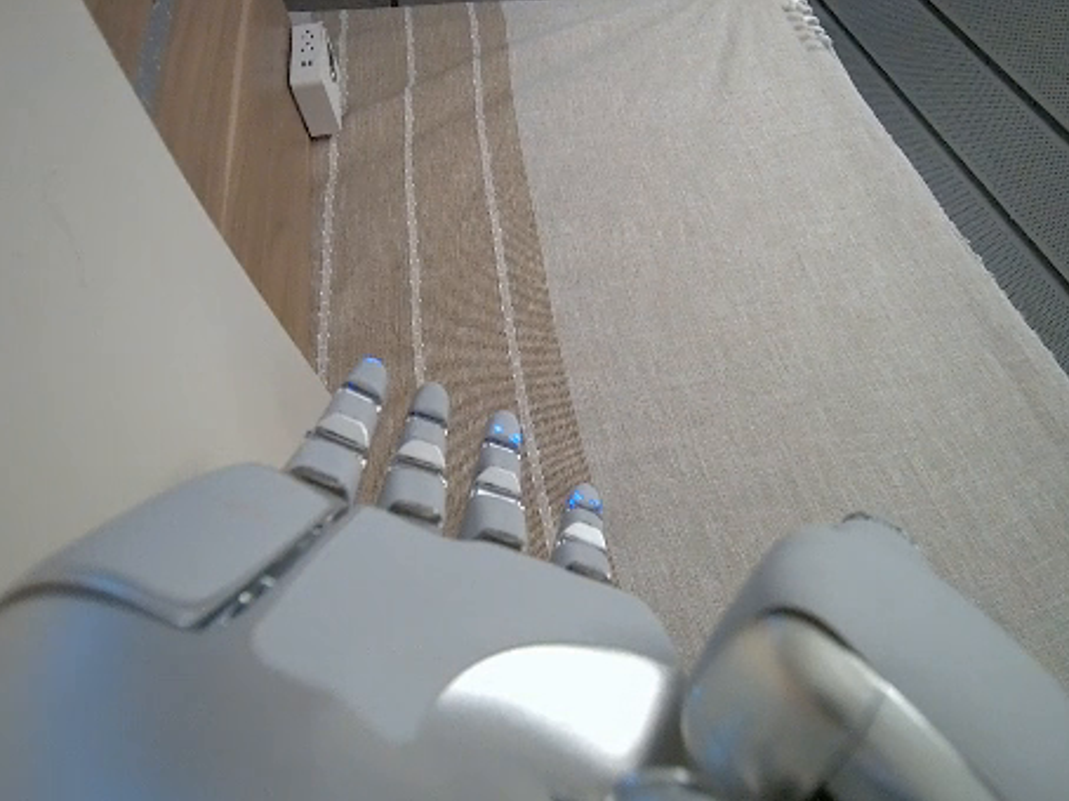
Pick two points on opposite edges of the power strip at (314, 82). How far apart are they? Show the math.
True size ≈ 15.3 cm
Opposite edges: (307, 25), (321, 137)
Apparent size = √((321 - 307)² + (137 - 25)²) = 113 px
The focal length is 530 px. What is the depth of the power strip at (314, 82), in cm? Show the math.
Depth = focal length · true size / apparent size = 530 · 15.3 / 113 = 71.8 cm
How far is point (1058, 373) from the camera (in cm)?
57.9
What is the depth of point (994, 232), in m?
1.027
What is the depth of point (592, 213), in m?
0.697
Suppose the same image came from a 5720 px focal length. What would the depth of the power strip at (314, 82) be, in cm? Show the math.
Depth = focal length · true size / apparent size = 5720 · 15.3 / 113 = 774.5 cm
